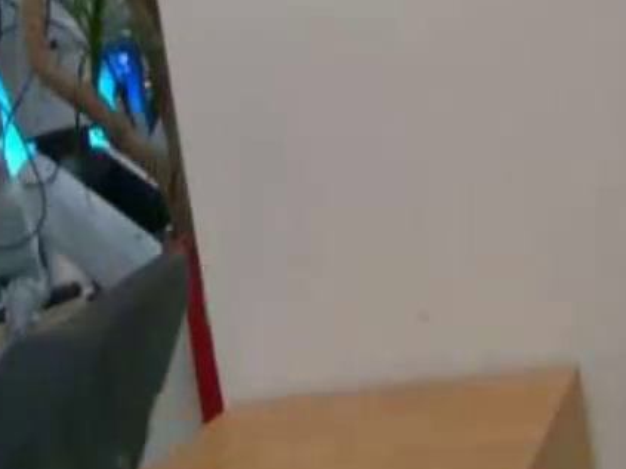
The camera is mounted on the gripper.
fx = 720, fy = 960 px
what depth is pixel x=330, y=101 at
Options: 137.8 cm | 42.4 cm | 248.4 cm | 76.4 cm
76.4 cm
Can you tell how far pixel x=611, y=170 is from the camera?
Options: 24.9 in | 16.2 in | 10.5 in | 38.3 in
24.9 in
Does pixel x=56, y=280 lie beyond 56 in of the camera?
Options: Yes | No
Yes
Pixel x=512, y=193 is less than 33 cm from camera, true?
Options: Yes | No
No
